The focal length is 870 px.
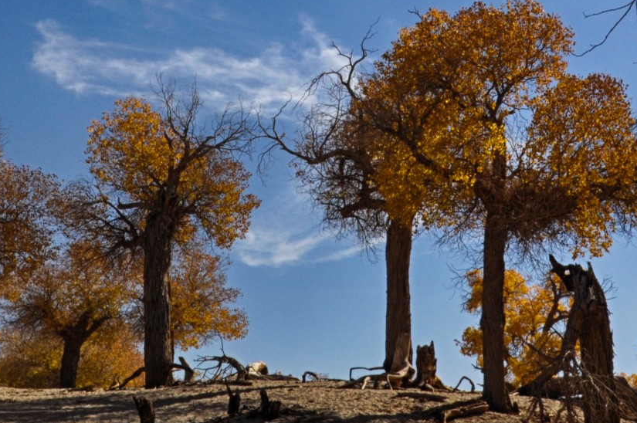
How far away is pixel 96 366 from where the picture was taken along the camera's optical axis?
48637mm

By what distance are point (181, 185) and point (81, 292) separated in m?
12.4

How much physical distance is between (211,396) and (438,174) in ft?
23.6

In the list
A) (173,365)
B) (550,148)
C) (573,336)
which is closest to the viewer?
(573,336)

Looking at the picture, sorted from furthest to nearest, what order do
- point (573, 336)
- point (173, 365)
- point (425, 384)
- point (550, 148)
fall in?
point (173, 365), point (425, 384), point (550, 148), point (573, 336)

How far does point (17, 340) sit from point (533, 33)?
1374 inches

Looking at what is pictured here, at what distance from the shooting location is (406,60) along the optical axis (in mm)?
18826

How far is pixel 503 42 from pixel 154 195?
1167 centimetres

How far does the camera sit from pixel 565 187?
17490 mm

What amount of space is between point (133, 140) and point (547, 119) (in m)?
12.6

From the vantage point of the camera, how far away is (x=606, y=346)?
577 inches

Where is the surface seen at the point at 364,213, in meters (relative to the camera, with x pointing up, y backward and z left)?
(-0.01, -24.63, -1.28)

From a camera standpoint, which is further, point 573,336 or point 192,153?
point 192,153

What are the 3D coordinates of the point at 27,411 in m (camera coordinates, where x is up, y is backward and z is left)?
(-4.21, -19.02, 6.20)

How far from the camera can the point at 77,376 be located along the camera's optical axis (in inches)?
1873

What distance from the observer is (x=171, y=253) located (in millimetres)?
25789

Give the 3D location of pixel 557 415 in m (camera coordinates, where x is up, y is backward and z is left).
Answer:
(-2.42, -10.69, -2.87)

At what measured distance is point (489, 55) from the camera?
18.1m

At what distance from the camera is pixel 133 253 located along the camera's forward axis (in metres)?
26.1

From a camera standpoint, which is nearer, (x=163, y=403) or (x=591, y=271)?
(x=591, y=271)

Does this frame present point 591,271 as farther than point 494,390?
No

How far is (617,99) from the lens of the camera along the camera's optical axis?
1830cm

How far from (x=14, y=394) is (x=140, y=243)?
523 centimetres
